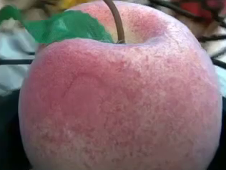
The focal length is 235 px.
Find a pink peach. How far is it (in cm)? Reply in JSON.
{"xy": [118, 93], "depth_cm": 6.1}
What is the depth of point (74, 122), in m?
0.062
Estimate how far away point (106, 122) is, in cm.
6.0
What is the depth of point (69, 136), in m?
0.061
